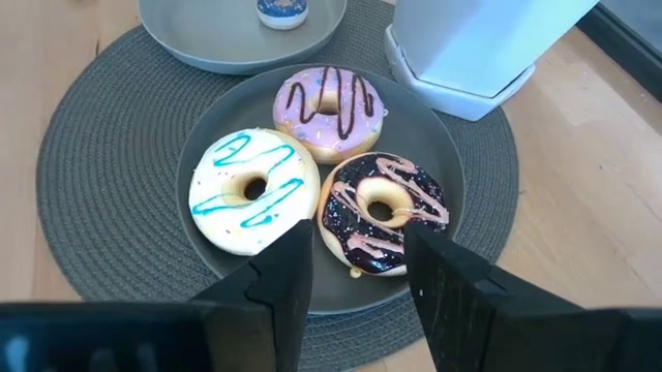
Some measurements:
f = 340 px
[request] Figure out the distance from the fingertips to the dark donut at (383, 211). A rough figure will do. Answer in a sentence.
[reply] I'd put it at 12 centimeters.
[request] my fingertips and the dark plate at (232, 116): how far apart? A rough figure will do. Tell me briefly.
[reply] 20 centimeters in a straight line.
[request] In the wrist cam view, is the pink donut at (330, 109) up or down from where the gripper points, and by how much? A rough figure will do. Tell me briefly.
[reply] Target offset 2 centimeters up.
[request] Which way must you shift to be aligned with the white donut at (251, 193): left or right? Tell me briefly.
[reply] Left, no doubt.
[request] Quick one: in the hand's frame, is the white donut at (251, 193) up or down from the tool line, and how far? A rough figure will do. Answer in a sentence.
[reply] Shift 3 centimeters down.
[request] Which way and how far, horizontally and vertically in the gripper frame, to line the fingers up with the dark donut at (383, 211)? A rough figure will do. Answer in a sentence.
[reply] Move 3 centimeters right and 4 centimeters down.
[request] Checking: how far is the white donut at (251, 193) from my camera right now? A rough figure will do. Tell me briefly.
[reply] About 22 centimeters from the camera.
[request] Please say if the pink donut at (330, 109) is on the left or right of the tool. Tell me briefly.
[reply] Left!
